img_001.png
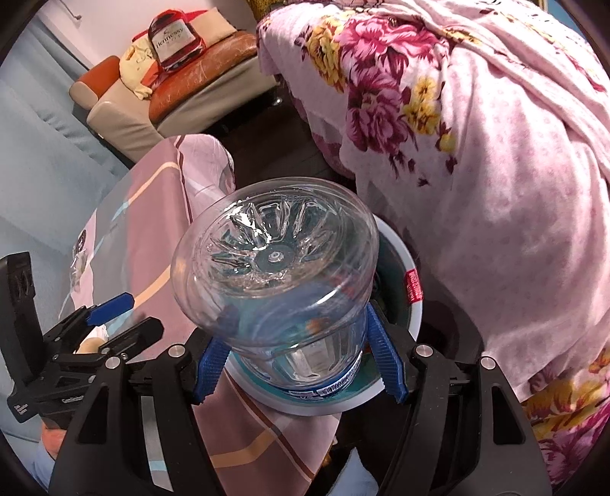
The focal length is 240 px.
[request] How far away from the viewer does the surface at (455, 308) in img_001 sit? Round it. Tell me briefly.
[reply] Estimated at 29 centimetres.
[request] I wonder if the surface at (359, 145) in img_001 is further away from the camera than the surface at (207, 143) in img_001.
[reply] No.
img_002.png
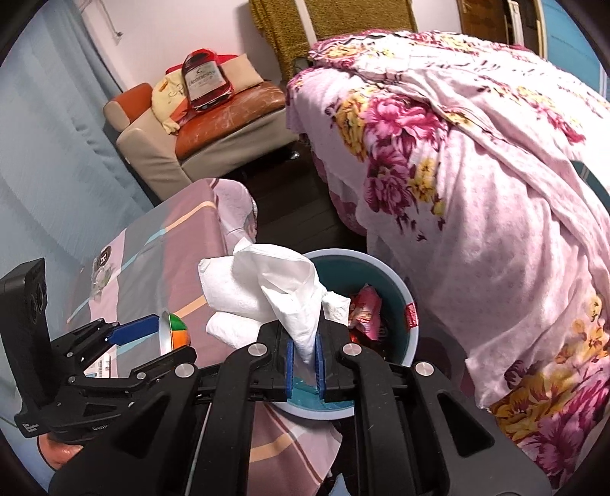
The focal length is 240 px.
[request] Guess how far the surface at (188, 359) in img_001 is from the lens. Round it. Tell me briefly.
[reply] Close to 7 centimetres.
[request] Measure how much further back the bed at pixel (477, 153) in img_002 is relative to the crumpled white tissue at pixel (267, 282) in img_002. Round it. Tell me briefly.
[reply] About 9 centimetres.
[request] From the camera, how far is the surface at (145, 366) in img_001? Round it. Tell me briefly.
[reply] That's 7 centimetres.
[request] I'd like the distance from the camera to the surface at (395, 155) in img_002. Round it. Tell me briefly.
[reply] I'd say 28 centimetres.
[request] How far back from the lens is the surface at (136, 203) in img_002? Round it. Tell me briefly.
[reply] It's about 98 centimetres away.
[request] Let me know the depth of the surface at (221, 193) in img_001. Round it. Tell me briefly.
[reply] Its depth is about 47 centimetres.
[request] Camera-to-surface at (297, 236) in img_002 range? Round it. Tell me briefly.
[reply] Depth: 102 centimetres.
